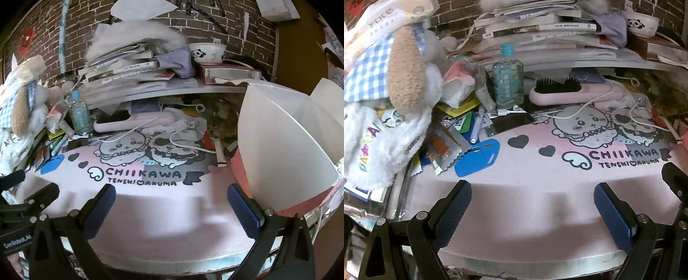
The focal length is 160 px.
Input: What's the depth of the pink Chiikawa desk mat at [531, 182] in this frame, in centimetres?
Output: 17.7 centimetres
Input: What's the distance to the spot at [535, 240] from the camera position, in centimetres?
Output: 13.1 centimetres
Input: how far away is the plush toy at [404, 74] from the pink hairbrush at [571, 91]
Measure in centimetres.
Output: 24.7 centimetres
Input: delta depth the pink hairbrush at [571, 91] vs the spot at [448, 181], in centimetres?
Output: 7.6 centimetres
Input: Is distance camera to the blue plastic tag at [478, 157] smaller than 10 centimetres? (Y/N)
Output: N
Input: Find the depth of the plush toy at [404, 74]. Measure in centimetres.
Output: 11.9 centimetres
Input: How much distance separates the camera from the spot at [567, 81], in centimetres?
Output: 26.3 centimetres
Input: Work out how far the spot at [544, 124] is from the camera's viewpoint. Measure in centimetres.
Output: 24.8 centimetres
